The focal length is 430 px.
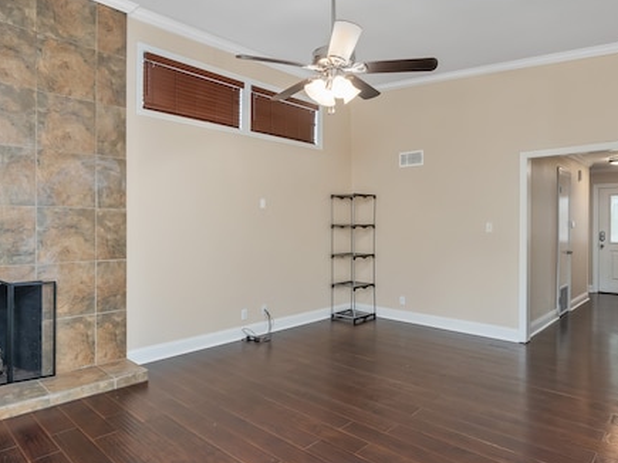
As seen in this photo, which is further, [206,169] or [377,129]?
[377,129]

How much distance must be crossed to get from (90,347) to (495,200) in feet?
14.9

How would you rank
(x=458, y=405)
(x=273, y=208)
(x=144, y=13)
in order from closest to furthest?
(x=458, y=405) → (x=144, y=13) → (x=273, y=208)

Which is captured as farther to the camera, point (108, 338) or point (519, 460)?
point (108, 338)

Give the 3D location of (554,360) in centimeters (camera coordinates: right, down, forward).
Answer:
(240, 126, 435)

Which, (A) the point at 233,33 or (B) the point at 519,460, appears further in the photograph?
(A) the point at 233,33

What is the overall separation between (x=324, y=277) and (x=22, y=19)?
4.28m

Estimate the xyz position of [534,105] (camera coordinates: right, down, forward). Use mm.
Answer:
(2476, -1383, 4901)

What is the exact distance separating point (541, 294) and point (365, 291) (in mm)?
2237

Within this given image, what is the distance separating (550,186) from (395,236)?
213cm

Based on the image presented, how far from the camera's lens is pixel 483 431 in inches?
112

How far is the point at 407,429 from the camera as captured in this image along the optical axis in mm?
2827

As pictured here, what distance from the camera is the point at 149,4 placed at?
3772 millimetres

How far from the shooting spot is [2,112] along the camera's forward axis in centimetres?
310

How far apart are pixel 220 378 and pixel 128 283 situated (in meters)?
1.20

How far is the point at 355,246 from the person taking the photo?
6320 millimetres

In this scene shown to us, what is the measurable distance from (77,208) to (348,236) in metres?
3.75

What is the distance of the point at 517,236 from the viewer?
4999 mm

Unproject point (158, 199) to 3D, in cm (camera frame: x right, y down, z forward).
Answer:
(-145, -31, 406)

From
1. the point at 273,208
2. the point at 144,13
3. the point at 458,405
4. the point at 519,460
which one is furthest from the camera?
the point at 273,208

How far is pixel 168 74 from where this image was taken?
415 cm

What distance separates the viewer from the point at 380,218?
6.07 meters

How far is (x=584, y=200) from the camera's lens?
25.0ft
